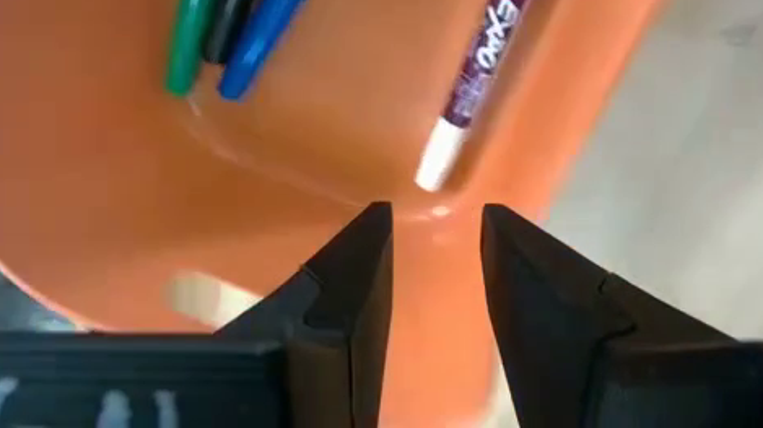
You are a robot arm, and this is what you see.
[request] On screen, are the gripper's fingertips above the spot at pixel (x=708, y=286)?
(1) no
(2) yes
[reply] (2) yes
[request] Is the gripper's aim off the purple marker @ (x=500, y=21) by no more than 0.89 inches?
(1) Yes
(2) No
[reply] (2) No
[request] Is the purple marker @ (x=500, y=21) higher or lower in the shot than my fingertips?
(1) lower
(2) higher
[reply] (2) higher
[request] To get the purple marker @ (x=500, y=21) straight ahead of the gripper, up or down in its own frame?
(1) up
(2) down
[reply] (1) up
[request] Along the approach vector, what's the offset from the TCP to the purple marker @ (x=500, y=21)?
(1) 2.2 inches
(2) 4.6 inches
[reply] (1) 2.2 inches
